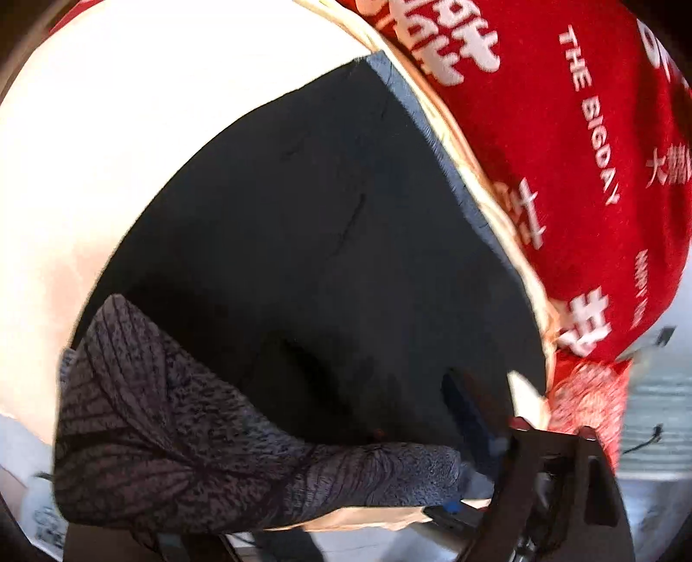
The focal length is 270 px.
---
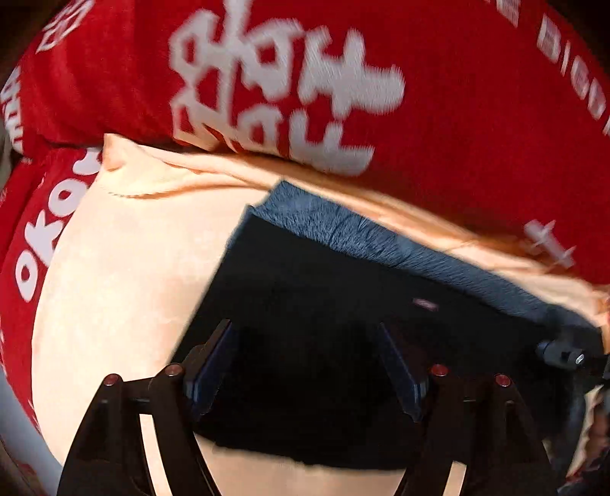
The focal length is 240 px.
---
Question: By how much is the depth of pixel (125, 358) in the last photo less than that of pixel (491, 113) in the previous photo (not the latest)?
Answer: 2.2 inches

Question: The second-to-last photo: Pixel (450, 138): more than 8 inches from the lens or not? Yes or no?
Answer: Yes

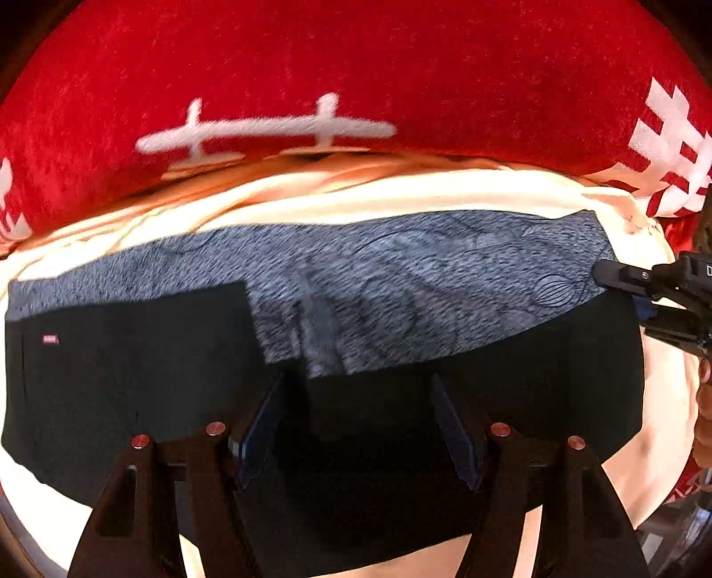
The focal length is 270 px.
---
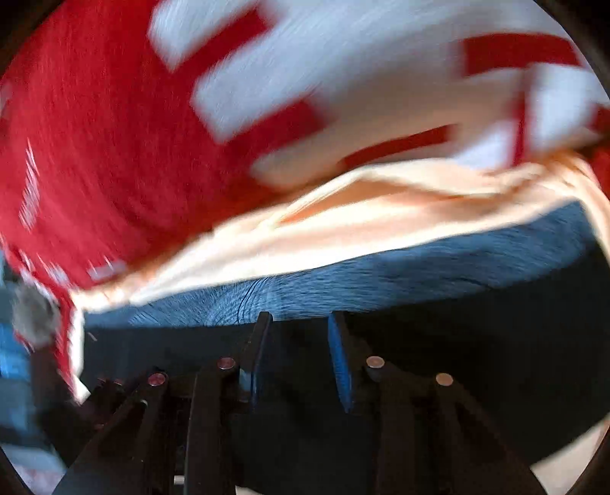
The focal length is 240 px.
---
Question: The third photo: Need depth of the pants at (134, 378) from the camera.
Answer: Roughly 4.5 inches

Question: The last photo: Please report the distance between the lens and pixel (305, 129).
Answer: Roughly 3.7 inches

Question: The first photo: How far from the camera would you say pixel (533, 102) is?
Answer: Roughly 7.1 inches

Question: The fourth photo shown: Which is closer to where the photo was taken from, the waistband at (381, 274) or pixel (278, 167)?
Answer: Pixel (278, 167)

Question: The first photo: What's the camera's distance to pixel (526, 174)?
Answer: Roughly 10.5 inches

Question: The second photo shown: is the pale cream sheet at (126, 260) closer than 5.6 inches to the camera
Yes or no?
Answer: No

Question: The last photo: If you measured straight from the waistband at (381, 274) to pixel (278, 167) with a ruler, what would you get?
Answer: Roughly 3.5 inches

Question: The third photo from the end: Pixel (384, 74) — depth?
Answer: Roughly 4.6 inches

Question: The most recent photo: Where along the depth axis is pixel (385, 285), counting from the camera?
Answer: Roughly 5.5 inches

